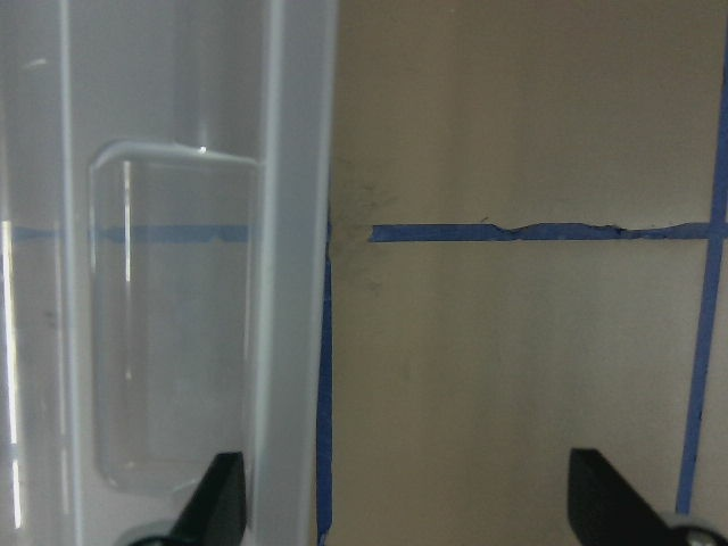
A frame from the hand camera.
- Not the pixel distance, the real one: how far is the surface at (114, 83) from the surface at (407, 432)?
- 26.7 centimetres
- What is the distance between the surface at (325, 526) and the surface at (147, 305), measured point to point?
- 18.0 centimetres
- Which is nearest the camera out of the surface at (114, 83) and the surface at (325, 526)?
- the surface at (114, 83)
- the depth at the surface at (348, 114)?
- 29.7 centimetres
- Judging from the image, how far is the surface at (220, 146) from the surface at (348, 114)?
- 7.5 centimetres
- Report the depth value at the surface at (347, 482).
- 33.6 centimetres
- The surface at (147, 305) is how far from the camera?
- 30.8 centimetres
